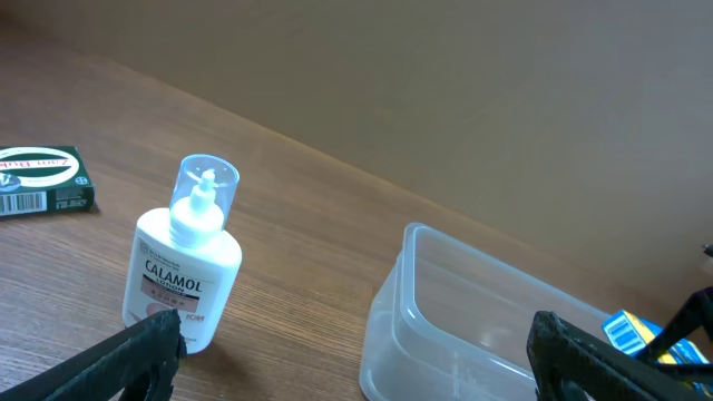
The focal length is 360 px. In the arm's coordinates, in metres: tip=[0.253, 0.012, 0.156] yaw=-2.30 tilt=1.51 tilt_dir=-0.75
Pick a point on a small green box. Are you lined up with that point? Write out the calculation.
Small green box: pixel (46, 183)
Where the gripper would land, going straight down: below the image
Gap right in the image ≈ -0.197 m
Gap up in the image ≈ 0.180 m
Image right, in the arm's axes = (cos(yaw), sin(yaw)) = (cos(-2.30), sin(-2.30)) = (-0.666, -0.746)
Image up, in the arm's axes = (-sin(yaw), cos(yaw)) = (0.746, -0.666)
Move = gap right × image right + gap up × image up = -0.197 × (-0.666, -0.746) + 0.180 × (0.746, -0.666) = (0.265, 0.027) m
New position = tip + move = (0.253, 0.012) + (0.265, 0.027) = (0.518, 0.039) m
Distance to move = √(0.265² + 0.027²) = 0.266 m
Lined up (within 0.02 m)? 0.266 ≥ 0.02, so no
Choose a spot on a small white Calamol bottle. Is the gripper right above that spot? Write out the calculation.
Small white Calamol bottle: pixel (186, 254)
Where the gripper would land, going straight down: below the image
Gap right in the image ≈ -0.064 m
Gap up in the image ≈ 0.088 m
Image right, in the arm's axes = (cos(yaw), sin(yaw)) = (cos(-2.30), sin(-2.30)) = (-0.666, -0.746)
Image up, in the arm's axes = (-sin(yaw), cos(yaw)) = (0.746, -0.666)
Move = gap right × image right + gap up × image up = -0.064 × (-0.666, -0.746) + 0.088 × (0.746, -0.666) = (0.108, -0.011) m
New position = tip + move = (0.253, 0.012) + (0.108, -0.011) = (0.361, 0.001) m
Distance to move = √(0.108² + (-0.011)²) = 0.109 m
Lined up (within 0.02 m)? 0.109 ≥ 0.02, so no
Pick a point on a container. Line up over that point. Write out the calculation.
Container: pixel (457, 304)
Where the gripper would land, going straight down: below the image
Gap right in the image ≈ 0.175 m
Gap up in the image ≈ 0.201 m
Image right, in the arm's axes = (cos(yaw), sin(yaw)) = (cos(-2.30), sin(-2.30)) = (-0.666, -0.746)
Image up, in the arm's axes = (-sin(yaw), cos(yaw)) = (0.746, -0.666)
Move = gap right × image right + gap up × image up = 0.175 × (-0.666, -0.746) + 0.201 × (0.746, -0.666) = (0.033, -0.264) m
New position = tip + move = (0.253, 0.012) + (0.033, -0.264) = (0.286, -0.252) m
Distance to move = √(0.033² + (-0.264)²) = 0.266 m
Lined up before moving (within 0.02 m)? 0.266 ≥ 0.02, so no
